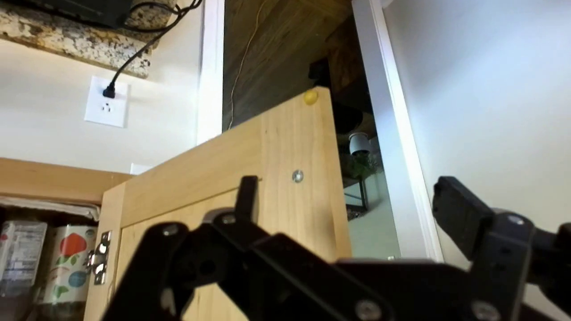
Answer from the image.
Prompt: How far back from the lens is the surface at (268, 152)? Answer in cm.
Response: 24.3 centimeters.

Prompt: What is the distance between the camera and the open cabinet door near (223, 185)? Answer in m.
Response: 0.268 meters.

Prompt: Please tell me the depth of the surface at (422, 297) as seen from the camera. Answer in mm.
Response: 83 millimeters.

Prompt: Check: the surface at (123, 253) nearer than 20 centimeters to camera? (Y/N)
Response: N.

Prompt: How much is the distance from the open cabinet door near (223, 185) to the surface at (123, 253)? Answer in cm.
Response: 16.2 centimeters.

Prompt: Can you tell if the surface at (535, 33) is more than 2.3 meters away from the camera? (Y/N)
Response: N.

